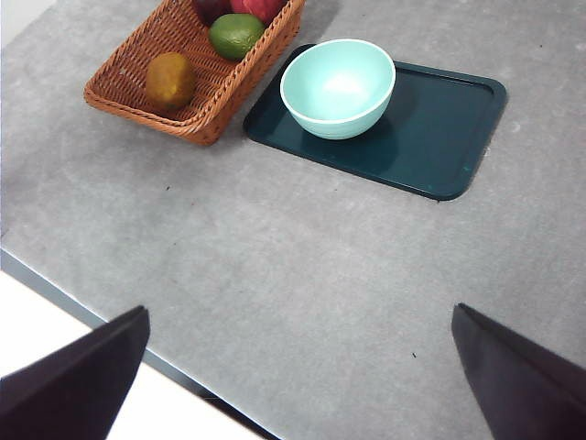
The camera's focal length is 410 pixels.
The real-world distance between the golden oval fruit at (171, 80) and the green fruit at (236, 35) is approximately 3.8in.
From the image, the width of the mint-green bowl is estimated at 4.7in.
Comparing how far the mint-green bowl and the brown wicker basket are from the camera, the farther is the brown wicker basket.
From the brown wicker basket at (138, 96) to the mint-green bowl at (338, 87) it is 10.6in.
